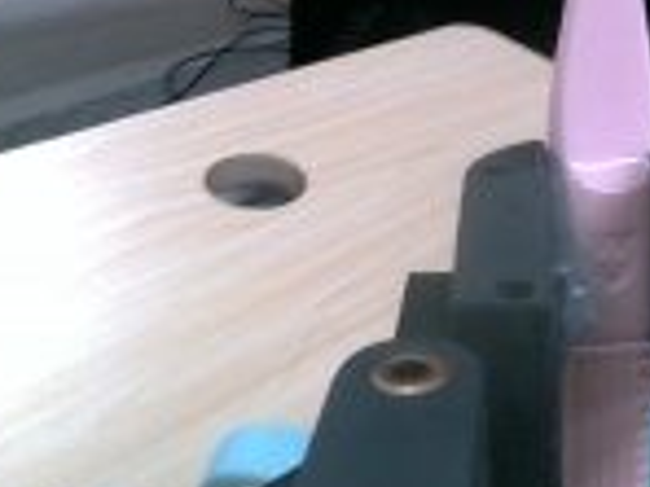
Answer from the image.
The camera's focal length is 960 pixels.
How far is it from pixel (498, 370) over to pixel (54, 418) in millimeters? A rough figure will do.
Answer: 307 mm.
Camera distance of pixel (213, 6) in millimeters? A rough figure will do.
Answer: 2099 mm.
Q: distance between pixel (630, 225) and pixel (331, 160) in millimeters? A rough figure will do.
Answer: 419 mm.
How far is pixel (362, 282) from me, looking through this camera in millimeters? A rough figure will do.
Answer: 428 mm.
